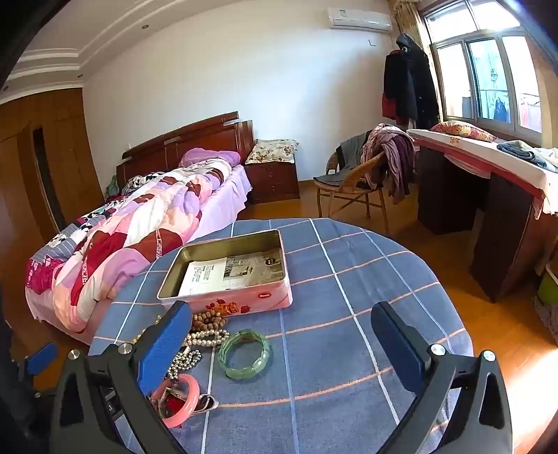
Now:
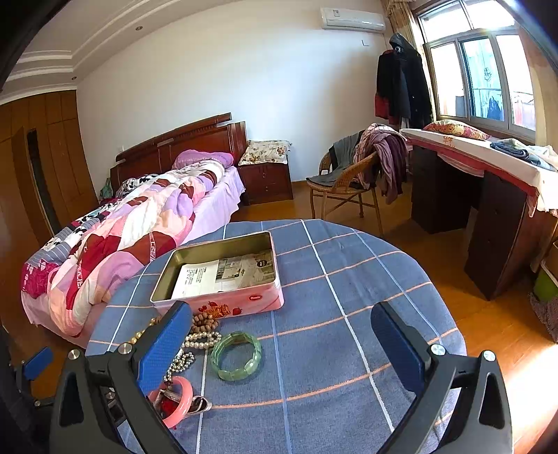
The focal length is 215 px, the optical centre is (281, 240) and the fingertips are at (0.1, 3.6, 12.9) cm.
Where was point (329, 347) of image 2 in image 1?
[338, 346]
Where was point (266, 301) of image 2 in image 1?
[275, 300]
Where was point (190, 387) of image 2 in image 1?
[196, 385]
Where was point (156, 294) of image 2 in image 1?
[163, 291]
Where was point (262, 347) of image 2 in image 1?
[271, 345]
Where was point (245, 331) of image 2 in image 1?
[253, 329]
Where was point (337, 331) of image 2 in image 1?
[346, 330]
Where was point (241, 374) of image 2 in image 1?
[249, 373]
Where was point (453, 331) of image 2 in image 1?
[461, 332]
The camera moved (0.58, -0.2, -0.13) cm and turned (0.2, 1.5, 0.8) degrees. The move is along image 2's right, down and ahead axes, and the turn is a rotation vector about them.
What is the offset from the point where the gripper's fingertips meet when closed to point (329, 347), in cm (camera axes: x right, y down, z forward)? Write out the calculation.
In image 1: (338, 346)
Lens distortion: too large to triangulate
Estimated depth ~ 21.8 cm
Right of the camera ~ 5.4 cm
Down from the camera ~ 12.2 cm
From the fingertips = (right, down, depth) - fingertips = (5.4, 12.2, 21.8) - (0.1, 3.6, 12.9) = (5.3, 8.6, 8.9) cm
Between the fingers? no
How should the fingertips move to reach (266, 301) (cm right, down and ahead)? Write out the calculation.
In image 1: (275, 300)
Lens distortion: small
Corrected for the turn = (275, 300) rotated by (-0.2, -1.5, -0.8) degrees = (270, 301)
Parallax in x = 270 - 266 = 4 px, too small to triangulate
Estimated depth ~ 27.7 cm
Right of the camera ~ -2.0 cm
Down from the camera ~ 8.2 cm
From the fingertips = (right, down, depth) - fingertips = (-2.0, 8.2, 27.7) - (0.1, 3.6, 12.9) = (-2.1, 4.6, 14.8) cm
Between the fingers? no
